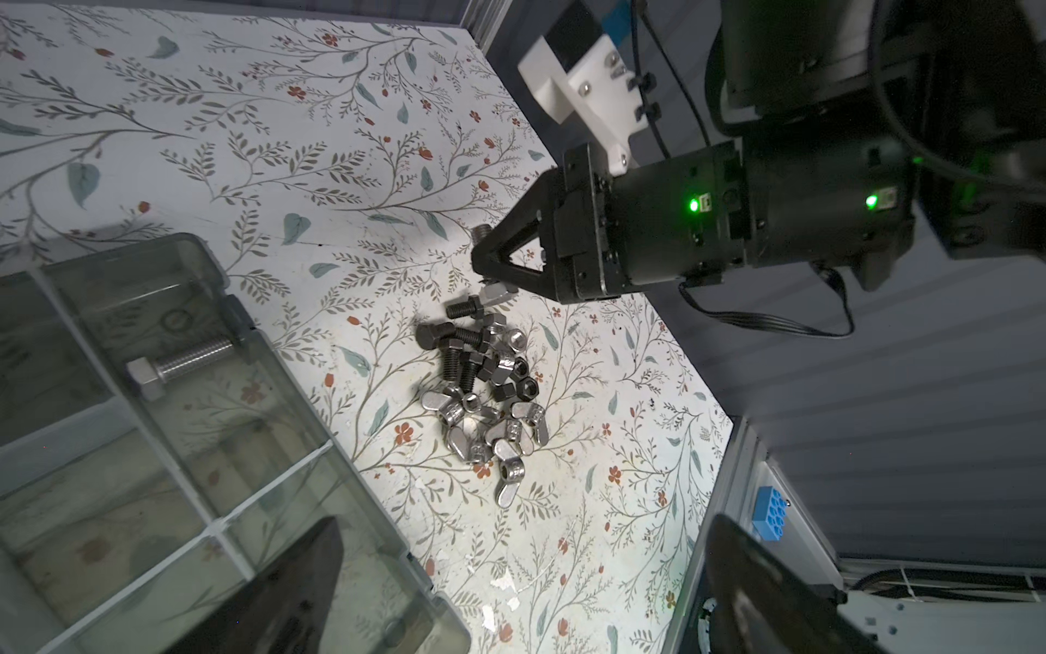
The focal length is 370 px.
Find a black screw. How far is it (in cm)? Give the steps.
Location: (474, 362)
Edge pixels: (461, 389), (476, 352)
Size in the image = sqrt((476 - 461)**2 + (389 - 352)**2) = 40 px
Actual size ~ 3.4 cm
Depth = focal length * actual size / size in the image = 370 * 3.4 / 40 = 31.4 cm
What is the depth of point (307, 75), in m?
0.366
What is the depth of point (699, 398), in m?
0.552
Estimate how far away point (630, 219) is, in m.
0.184
